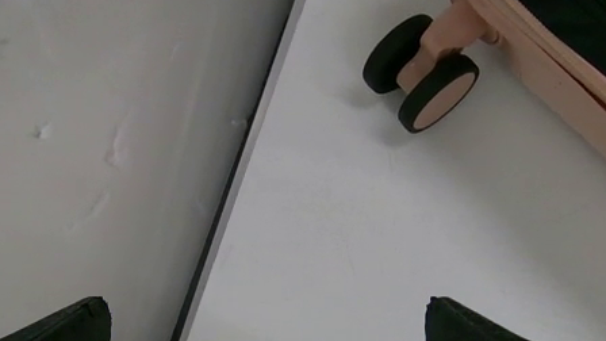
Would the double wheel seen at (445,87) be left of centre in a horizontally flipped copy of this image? yes
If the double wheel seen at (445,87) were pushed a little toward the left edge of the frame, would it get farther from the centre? no
